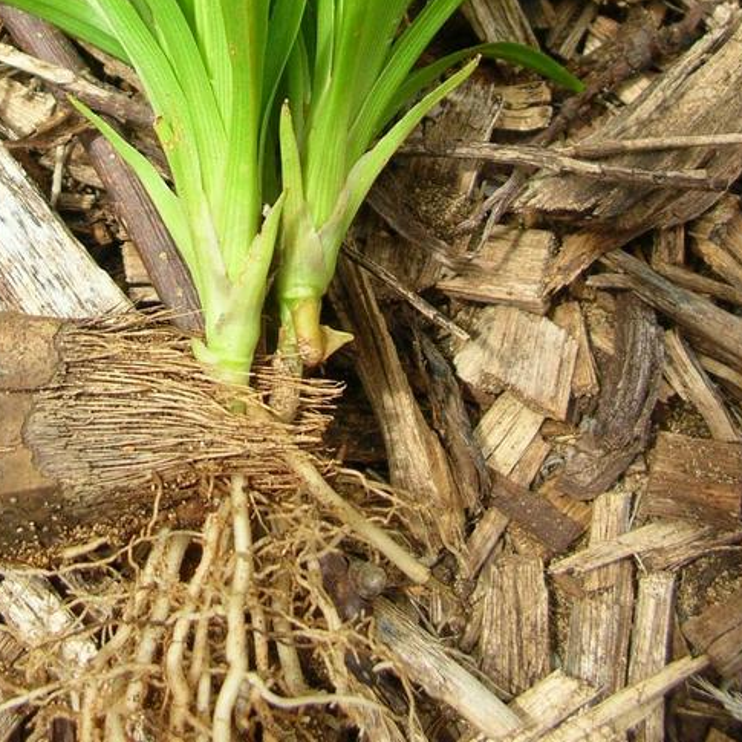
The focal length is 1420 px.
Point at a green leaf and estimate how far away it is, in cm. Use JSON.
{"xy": [39, 5], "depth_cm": 25.1}
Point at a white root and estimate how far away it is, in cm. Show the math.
Pixel: (187, 620)
Edge pixels: (172, 736), (224, 504)
Apparent size = sqrt((224 - 172)**2 + (736 - 504)**2) = 238 px
True size ~ 3.6 cm
Distance from the camera = focal length * true size / apparent size = 1420 * 3.6 / 238 = 21.5 cm
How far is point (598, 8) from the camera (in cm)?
28.5
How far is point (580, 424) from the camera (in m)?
0.255
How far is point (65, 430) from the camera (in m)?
0.226
